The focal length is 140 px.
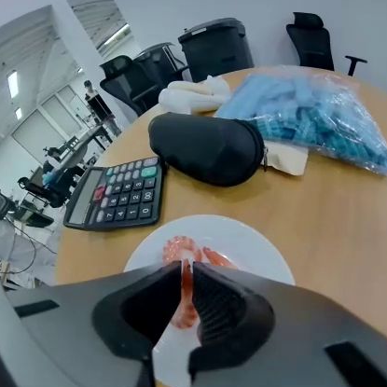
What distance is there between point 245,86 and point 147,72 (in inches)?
57.95

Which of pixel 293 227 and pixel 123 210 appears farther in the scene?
pixel 123 210

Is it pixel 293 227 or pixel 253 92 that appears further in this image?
pixel 253 92

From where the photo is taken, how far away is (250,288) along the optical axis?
0.217 feet

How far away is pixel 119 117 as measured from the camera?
180.9 cm

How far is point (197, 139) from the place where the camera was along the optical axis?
127 millimetres

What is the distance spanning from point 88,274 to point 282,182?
263 mm

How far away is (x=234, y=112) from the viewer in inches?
6.80

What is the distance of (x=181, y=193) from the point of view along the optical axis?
172 mm

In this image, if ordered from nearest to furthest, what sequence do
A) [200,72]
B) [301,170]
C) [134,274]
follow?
[134,274] < [301,170] < [200,72]

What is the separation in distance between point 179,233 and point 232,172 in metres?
0.07

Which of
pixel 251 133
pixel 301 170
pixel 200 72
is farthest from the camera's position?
pixel 200 72

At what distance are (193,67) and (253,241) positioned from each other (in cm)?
154.0

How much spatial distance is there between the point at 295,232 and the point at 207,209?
8.8cm

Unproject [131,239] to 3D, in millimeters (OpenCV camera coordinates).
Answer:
(-74, 55, 157)

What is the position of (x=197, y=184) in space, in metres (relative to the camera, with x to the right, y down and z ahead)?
(0.005, -0.011, 0.173)

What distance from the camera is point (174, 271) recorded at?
9.5 cm

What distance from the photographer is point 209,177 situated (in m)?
0.13

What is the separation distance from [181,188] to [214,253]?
0.305 feet

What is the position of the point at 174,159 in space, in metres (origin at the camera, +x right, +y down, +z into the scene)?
(-0.021, -0.039, 0.157)

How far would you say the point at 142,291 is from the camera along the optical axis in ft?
0.21

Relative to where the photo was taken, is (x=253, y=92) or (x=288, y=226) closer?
(x=288, y=226)

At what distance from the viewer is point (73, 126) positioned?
3.65 meters
